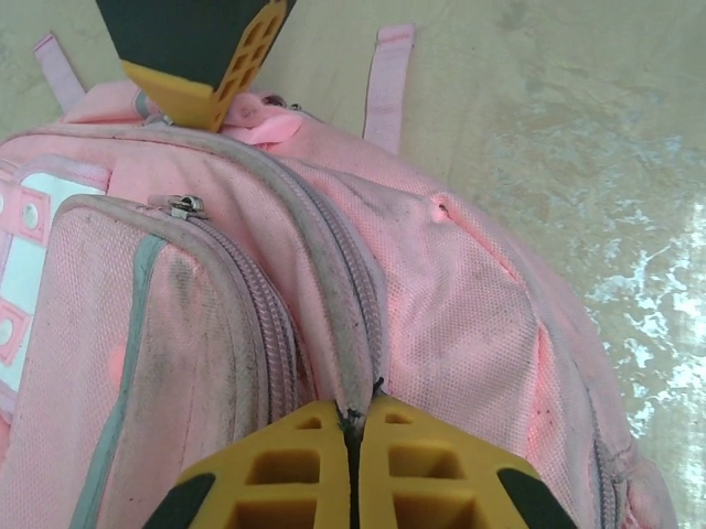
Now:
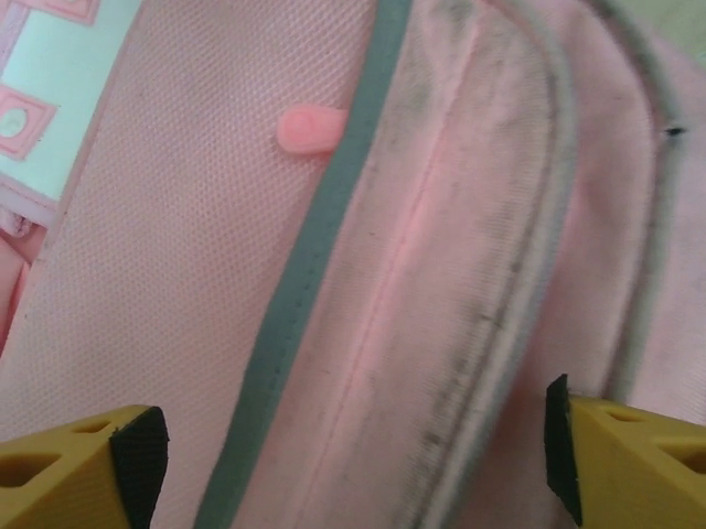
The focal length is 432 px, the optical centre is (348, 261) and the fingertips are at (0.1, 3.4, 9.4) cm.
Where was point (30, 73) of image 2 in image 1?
[16, 288]
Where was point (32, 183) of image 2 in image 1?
[13, 385]
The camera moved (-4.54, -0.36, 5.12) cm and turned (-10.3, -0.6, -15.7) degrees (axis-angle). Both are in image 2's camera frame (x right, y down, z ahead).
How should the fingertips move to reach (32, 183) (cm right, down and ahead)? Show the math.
Same point in image 1: (13, 385)
Lens distortion: too large to triangulate
Estimated depth ~ 15.6 cm
Right of the camera ~ -11.6 cm
Down from the camera ~ -2.9 cm
Offset = (right, down, depth) - fingertips = (-11.6, -2.9, 15.6) - (0.1, 3.4, 9.4) = (-11.7, -6.3, 6.2) cm
Between the fingers? no
